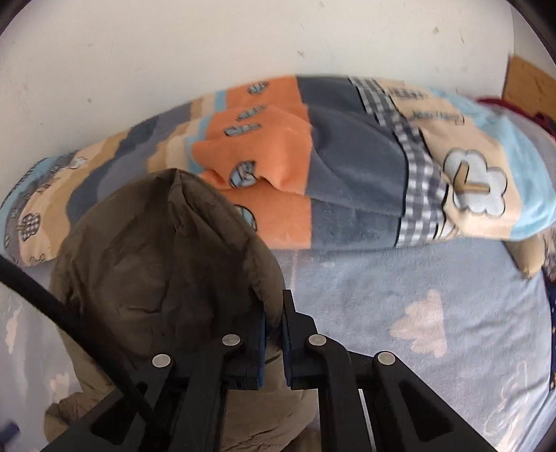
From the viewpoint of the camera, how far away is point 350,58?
0.47m

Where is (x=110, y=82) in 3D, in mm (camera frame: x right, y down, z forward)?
(-532, -474, 453)

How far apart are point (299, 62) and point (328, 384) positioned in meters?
0.67

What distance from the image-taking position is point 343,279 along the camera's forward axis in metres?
0.25

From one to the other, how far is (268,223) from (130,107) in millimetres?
671

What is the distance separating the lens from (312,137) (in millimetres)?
229

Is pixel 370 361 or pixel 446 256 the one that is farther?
pixel 446 256

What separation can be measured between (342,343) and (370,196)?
6.48 inches

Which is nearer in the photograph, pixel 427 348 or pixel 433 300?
pixel 427 348

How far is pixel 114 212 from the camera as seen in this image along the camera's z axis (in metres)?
0.15

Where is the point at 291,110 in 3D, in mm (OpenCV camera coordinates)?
(17, -138, 243)

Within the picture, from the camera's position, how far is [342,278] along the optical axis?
0.25m

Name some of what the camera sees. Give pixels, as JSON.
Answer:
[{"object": "hood", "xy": [163, 249]}, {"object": "black cable", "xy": [35, 289]}]

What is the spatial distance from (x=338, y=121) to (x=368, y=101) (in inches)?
4.28

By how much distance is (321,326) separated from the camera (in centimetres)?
22.2

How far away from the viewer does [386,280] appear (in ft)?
0.80

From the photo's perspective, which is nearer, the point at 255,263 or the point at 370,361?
the point at 370,361

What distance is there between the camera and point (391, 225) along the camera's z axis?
0.835 feet
